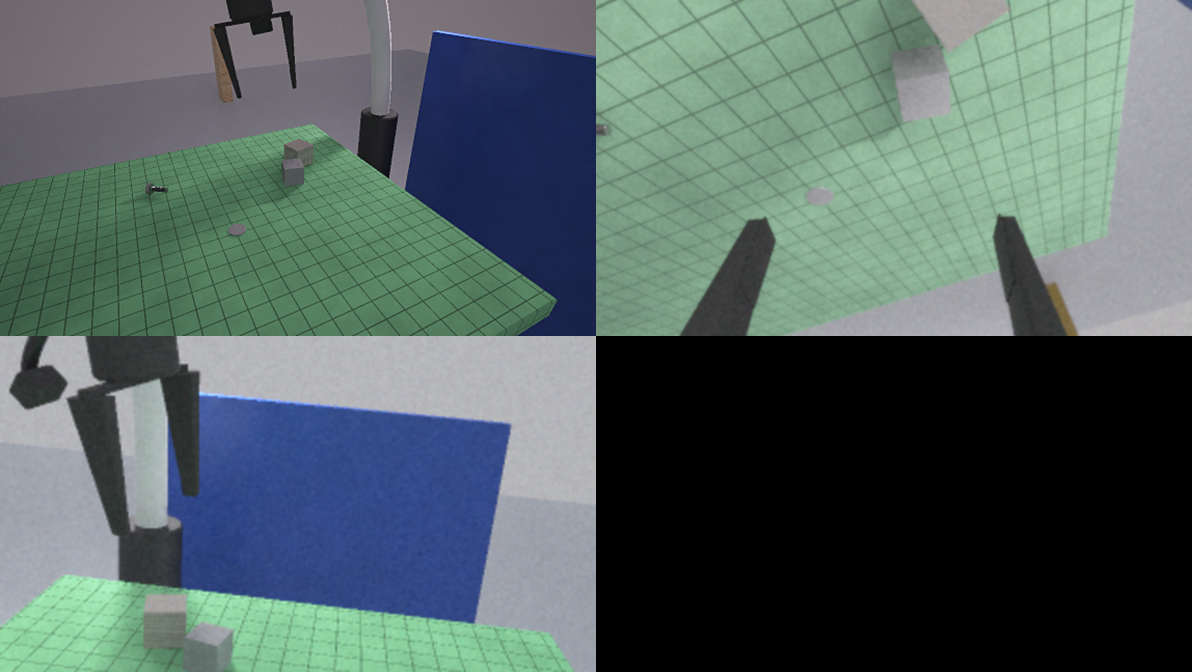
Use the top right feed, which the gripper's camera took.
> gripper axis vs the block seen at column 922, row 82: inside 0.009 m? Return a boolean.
False
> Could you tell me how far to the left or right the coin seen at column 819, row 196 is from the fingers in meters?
Left by 0.077 m
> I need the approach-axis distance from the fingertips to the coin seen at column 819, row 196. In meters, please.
0.152 m
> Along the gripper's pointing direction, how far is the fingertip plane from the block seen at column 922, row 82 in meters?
0.121 m
